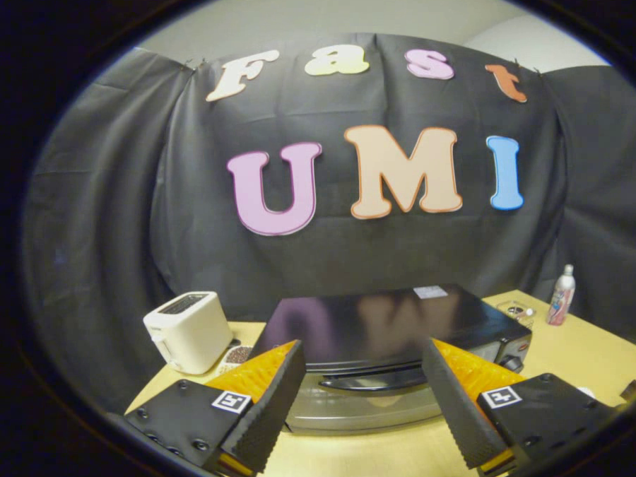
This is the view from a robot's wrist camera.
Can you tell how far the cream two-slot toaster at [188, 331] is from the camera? 38.2 cm
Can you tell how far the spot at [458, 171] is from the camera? 60.0 cm
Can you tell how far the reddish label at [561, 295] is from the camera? 31.1 cm
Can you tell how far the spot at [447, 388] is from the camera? 7.2 cm
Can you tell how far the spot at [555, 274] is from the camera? 58.9 cm
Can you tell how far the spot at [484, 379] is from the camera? 6.4 cm
